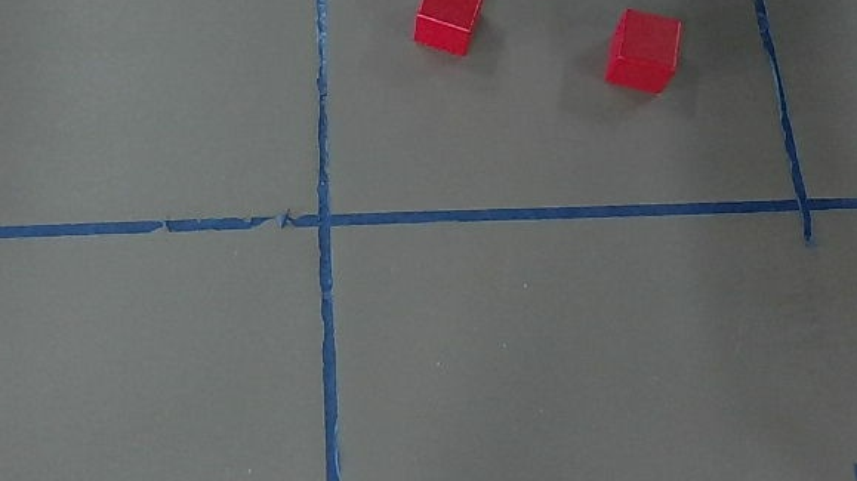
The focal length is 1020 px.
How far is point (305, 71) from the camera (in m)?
0.889
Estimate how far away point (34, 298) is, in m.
0.804
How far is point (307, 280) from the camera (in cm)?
81.6
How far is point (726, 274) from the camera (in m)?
0.830
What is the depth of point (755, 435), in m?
0.781
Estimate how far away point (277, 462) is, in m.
0.758
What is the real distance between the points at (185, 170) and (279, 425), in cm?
21.9
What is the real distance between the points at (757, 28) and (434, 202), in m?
0.341
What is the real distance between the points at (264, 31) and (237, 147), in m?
0.110
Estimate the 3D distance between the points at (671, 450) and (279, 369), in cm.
30.5
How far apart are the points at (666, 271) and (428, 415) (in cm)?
22.5
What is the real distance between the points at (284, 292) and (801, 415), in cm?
41.1
